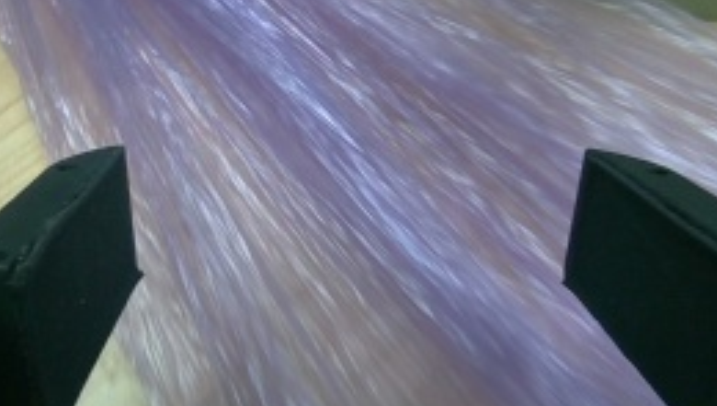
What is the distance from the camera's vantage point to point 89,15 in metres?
0.169

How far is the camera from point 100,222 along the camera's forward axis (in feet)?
0.266

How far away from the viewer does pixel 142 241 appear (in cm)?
13.9

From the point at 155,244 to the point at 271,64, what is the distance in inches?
2.38

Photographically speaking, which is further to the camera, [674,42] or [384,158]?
[674,42]

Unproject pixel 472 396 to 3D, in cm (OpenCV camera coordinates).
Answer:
(2.4, 4.1, 13.2)

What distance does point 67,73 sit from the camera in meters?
0.161

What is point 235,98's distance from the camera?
0.159 metres

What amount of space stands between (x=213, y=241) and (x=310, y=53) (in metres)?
0.063

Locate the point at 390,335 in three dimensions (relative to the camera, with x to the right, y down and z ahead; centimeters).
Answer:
(0.7, 3.0, 13.7)

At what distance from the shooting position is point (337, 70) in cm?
16.8

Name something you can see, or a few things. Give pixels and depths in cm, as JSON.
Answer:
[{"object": "bag", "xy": [340, 122], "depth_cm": 15.9}]

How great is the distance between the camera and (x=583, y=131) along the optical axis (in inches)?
6.70

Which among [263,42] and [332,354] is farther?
[263,42]

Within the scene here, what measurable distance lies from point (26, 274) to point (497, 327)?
0.343ft

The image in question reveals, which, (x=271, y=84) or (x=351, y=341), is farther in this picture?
(x=271, y=84)

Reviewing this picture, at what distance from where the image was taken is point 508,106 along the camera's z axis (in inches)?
6.66

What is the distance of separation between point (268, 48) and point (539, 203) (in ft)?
0.278
